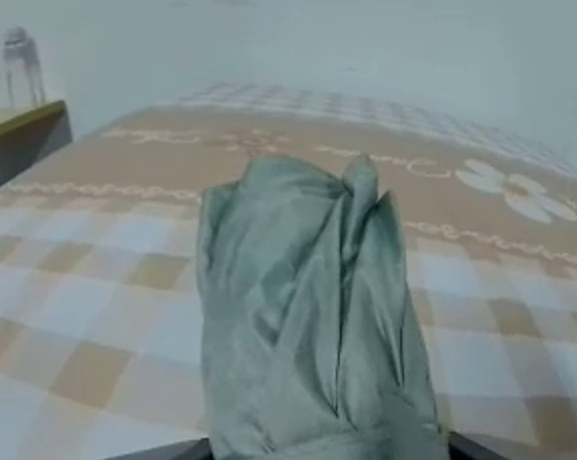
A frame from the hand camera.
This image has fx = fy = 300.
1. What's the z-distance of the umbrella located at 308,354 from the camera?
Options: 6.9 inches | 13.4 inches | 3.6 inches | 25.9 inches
3.6 inches
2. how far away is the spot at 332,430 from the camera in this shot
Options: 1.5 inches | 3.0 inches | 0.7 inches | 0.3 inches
3.0 inches
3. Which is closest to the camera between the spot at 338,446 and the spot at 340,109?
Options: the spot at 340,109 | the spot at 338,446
the spot at 338,446
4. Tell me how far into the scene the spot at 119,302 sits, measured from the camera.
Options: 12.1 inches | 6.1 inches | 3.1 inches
6.1 inches
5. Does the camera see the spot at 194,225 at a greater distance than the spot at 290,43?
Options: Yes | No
No
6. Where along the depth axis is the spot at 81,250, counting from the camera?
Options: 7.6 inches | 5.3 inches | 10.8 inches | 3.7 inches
7.6 inches
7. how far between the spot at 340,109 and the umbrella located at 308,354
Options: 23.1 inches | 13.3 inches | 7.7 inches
23.1 inches
